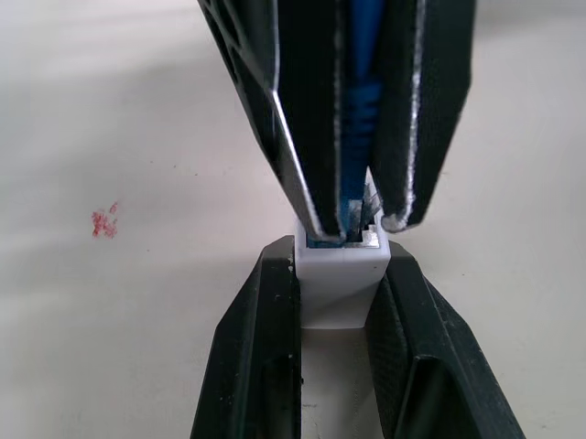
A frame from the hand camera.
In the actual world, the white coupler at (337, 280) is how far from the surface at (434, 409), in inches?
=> The distance is about 1.1 in.
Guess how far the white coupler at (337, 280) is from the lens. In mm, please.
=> Depth: 74 mm.
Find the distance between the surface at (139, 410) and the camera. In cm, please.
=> Maybe 8.7 cm.
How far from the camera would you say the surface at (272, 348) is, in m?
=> Its depth is about 0.060 m.
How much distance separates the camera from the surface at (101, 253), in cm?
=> It's about 11.1 cm away.
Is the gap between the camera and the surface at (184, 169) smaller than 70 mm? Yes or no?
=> no
